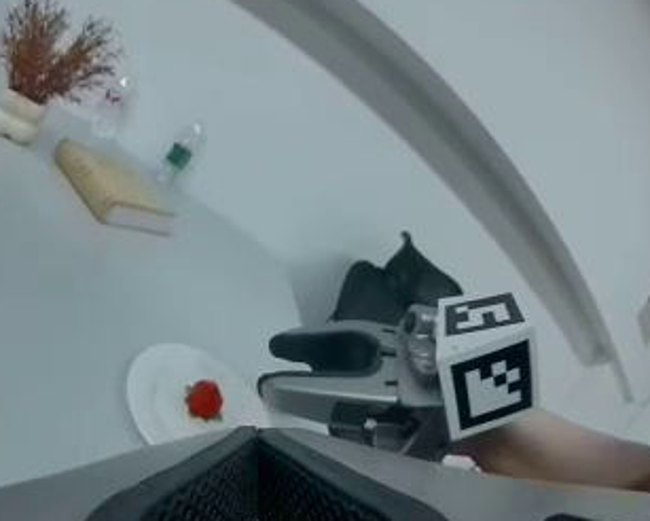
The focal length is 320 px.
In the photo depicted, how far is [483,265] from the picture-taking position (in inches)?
48.21

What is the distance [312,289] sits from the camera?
3.583 feet

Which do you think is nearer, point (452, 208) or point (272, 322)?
point (272, 322)

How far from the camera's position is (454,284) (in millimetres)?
1029

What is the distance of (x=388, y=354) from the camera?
0.255m

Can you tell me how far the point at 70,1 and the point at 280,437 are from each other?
1.303 metres

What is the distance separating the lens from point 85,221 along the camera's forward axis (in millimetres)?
364

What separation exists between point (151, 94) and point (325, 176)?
0.597 metres

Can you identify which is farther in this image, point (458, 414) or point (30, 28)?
point (30, 28)

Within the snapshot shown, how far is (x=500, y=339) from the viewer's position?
185mm

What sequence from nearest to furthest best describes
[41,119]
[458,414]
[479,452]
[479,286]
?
1. [458,414]
2. [479,452]
3. [41,119]
4. [479,286]

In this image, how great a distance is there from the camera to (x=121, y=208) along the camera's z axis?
414mm

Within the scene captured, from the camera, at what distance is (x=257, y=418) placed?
11.64 inches

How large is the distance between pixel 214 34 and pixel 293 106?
32.6 cm

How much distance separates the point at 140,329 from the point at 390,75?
3.365 feet

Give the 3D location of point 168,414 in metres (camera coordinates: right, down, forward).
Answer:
(-0.122, 0.126, 0.220)

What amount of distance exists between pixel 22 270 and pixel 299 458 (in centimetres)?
30.3

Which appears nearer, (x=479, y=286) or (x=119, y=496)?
(x=119, y=496)

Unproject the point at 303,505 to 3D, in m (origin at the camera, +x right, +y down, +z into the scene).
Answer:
(-0.003, 0.069, 0.077)

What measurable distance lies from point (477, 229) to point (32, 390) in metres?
1.291

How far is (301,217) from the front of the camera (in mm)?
1018

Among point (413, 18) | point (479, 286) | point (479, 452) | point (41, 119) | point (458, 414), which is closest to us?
point (458, 414)

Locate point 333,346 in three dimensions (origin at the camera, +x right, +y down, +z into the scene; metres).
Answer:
(0.009, 0.075, 0.280)
